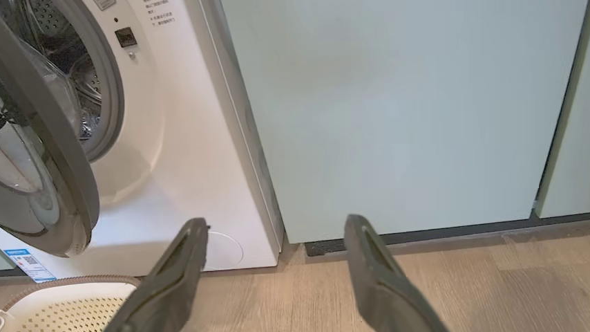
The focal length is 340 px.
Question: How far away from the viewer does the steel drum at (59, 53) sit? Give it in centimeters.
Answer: 46.7

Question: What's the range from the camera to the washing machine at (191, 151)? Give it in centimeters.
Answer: 51.4

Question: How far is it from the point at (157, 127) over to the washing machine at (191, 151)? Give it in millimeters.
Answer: 61

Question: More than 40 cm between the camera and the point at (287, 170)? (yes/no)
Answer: Yes

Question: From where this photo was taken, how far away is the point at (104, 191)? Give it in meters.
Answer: 0.586

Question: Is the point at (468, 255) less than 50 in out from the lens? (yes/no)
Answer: Yes

